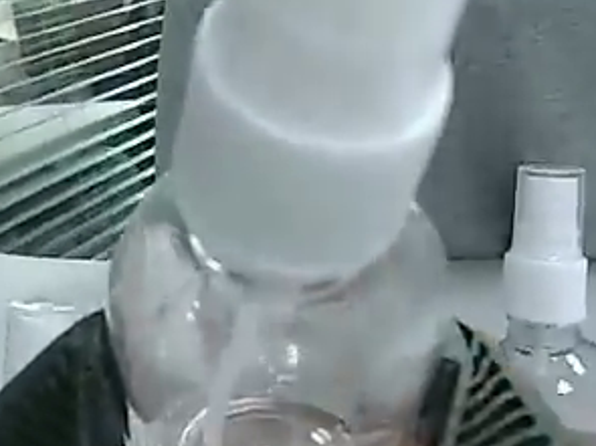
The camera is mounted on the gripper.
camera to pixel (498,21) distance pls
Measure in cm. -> 45.9
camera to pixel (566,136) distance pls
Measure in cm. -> 46.5
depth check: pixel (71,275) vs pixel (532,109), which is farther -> pixel (71,275)
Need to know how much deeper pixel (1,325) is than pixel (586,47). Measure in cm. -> 11.4
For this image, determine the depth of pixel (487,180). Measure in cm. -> 49.4
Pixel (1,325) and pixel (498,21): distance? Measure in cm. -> 34.1
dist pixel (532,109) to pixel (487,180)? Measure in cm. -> 4.7
